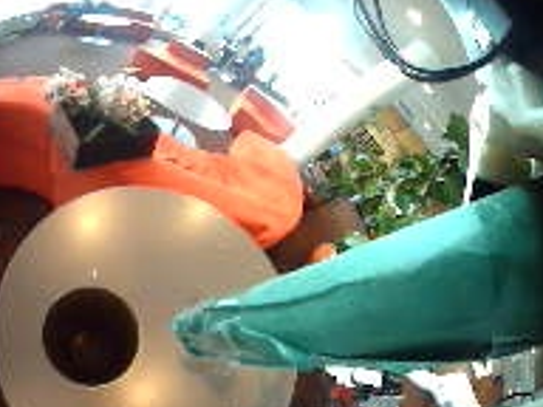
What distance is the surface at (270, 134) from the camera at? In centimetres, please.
347.2 centimetres
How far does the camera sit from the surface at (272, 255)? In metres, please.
2.110 metres
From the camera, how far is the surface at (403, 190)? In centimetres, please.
202.9 centimetres
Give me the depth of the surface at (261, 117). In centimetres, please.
363.0 centimetres
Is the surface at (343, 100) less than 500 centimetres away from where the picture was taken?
yes
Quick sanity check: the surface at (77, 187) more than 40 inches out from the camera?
no
